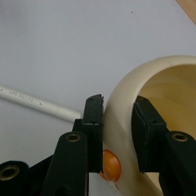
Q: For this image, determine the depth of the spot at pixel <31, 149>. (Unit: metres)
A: Approximately 0.187 metres.
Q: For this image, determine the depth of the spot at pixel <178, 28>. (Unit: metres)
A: Approximately 0.289 metres.
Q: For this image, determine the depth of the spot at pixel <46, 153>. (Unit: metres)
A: Approximately 0.187 metres.
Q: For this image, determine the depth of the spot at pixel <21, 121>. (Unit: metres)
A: Approximately 0.198 metres.
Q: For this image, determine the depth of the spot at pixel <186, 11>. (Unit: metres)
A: Approximately 0.339 metres.
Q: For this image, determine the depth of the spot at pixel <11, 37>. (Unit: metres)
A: Approximately 0.246 metres.
